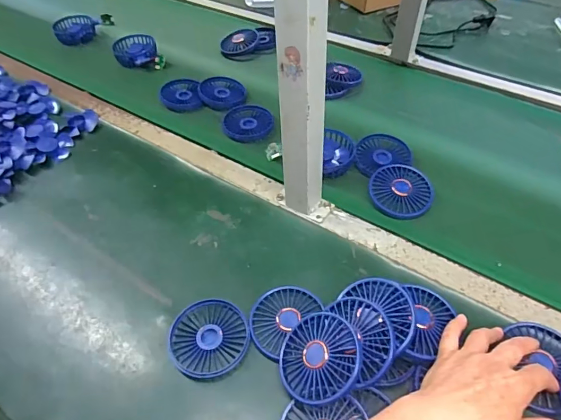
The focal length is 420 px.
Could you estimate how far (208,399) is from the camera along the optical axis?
442 mm

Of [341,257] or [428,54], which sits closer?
[341,257]

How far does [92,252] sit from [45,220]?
0.106m

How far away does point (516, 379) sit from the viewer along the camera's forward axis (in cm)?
36.7

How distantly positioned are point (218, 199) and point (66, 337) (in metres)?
0.253

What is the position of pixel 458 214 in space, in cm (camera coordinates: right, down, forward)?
(25.7, 0.6, 61.7)

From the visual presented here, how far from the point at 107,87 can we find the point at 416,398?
0.723 metres

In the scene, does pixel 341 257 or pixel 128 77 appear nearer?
pixel 341 257

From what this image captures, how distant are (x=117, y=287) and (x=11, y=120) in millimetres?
396

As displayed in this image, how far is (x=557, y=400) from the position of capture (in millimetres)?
411

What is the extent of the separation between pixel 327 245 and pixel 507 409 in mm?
264

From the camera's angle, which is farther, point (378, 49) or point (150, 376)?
point (378, 49)

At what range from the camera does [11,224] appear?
594 mm

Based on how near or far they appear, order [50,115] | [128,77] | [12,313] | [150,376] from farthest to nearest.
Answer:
[128,77] → [50,115] → [12,313] → [150,376]

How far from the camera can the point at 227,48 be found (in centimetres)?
85.2

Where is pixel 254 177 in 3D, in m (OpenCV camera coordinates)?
(-0.039, -0.049, 0.628)

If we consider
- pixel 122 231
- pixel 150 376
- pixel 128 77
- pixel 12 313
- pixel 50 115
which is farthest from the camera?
pixel 128 77

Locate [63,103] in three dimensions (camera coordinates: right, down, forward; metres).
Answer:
(-0.390, -0.192, 0.747)

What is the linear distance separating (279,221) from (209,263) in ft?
0.358

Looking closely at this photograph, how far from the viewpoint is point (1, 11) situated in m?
0.995

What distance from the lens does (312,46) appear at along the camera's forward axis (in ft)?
1.316

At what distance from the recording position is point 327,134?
2.128 feet

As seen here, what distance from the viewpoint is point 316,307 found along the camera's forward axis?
19.26 inches
